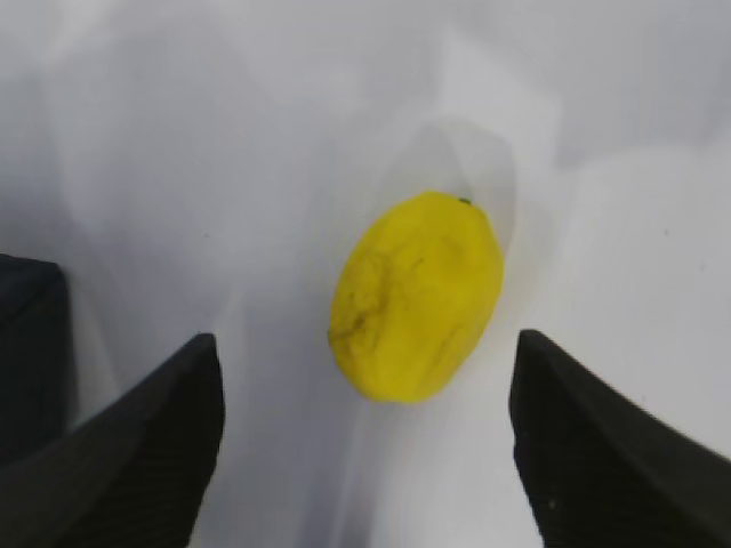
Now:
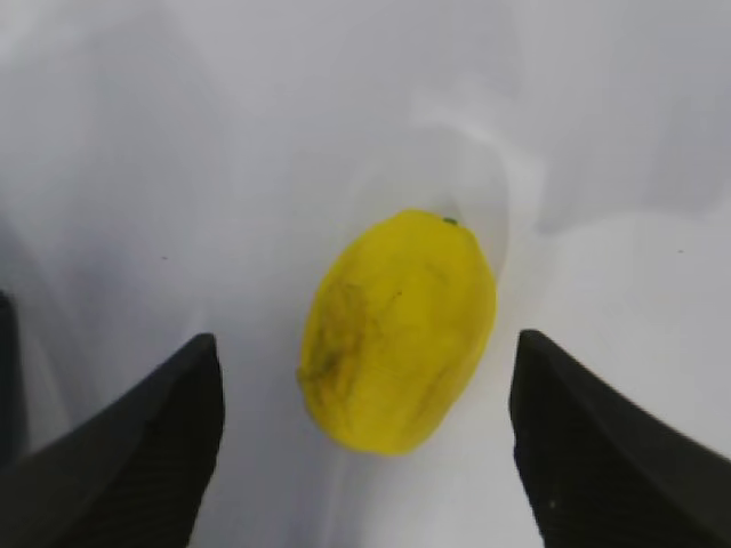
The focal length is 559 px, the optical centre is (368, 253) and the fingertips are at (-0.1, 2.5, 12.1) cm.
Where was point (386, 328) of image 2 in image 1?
[409, 290]
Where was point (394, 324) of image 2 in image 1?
[416, 287]
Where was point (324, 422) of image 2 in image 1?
[353, 374]
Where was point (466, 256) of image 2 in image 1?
[478, 232]
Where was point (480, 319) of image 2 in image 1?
[489, 287]
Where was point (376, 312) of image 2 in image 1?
[400, 276]
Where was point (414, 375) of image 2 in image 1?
[431, 331]
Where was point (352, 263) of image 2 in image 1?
[379, 235]
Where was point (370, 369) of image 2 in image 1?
[394, 325]
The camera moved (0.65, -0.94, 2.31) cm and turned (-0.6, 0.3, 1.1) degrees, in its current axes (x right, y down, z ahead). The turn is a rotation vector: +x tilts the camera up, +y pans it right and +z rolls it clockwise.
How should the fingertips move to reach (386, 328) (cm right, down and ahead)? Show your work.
Match in image 1: (409, 290)
Lens distortion: small
Corrected for the turn = (409, 290) rotated by (0.6, -0.3, -1.1) degrees = (407, 283)
Shift in y = 283 - 328 = -45 px
Pixels from centre = 283 - 253 = 30 px
Depth = (focal length · move down - pixels from centre · move ahead) / shift = (559 · (-0.94) - 30 · 2.31) / (-45) = (-525.46 - 69.3) / (-45) = -594.76 / (-45) = 13.2 cm
Right of the camera = (x - centre x) · depth / focal length = (386 - 368) · 13.2 / 559 = 0.4 cm
Down from the camera = (y - centre y) · depth / focal length = (328 - 253) · 13.2 / 559 = 1.8 cm
Offset = (right, down, depth) - fingertips = (0.4, 1.8, 13.2) - (-0.1, 2.5, 12.1) = (0.5, -0.7, 1.1) cm
Between the fingers? maybe
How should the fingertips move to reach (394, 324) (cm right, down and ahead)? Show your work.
Match in image 1: (416, 287)
Lens distortion: small
Corrected for the turn = (416, 287) rotated by (0.6, -0.3, -1.1) degrees = (414, 280)
Shift in y = 280 - 324 = -44 px
Pixels from centre = 280 - 253 = 27 px
Depth = (focal length · move down - pixels from centre · move ahead) / shift = (559 · (-0.94) - 27 · 2.31) / (-44) = (-525.46 - 62.37) / (-44) = -587.83 / (-44) = 13.4 cm
Right of the camera = (x - centre x) · depth / focal length = (394 - 368) · 13.4 / 559 = 0.6 cm
Down from the camera = (y - centre y) · depth / focal length = (324 - 253) · 13.4 / 559 = 1.7 cm
Offset = (right, down, depth) - fingertips = (0.6, 1.7, 13.4) - (-0.1, 2.5, 12.1) = (0.7, -0.8, 1.3) cm
Between the fingers? maybe
